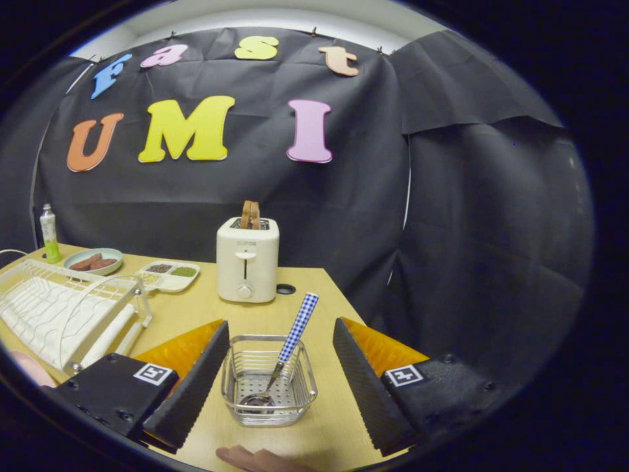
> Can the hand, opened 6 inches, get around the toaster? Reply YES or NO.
YES
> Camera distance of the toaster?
That's 15.0 inches.
